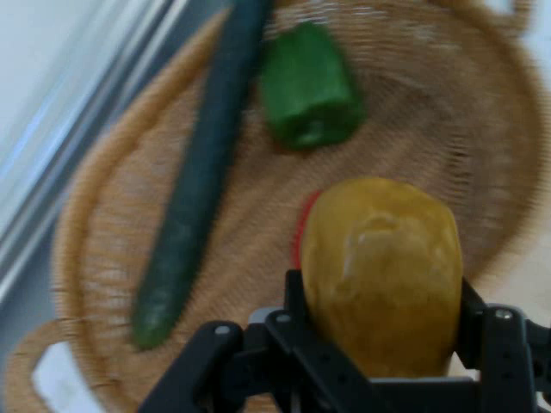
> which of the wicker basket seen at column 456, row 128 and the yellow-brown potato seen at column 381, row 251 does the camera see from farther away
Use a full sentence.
Looking at the wicker basket seen at column 456, row 128 and the yellow-brown potato seen at column 381, row 251, the one further back is the wicker basket.
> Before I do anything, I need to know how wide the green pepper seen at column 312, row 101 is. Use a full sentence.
For the green pepper seen at column 312, row 101, the width is 6.5 cm.
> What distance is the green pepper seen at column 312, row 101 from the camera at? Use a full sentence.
Measured from the camera, the green pepper seen at column 312, row 101 is 35.8 cm away.
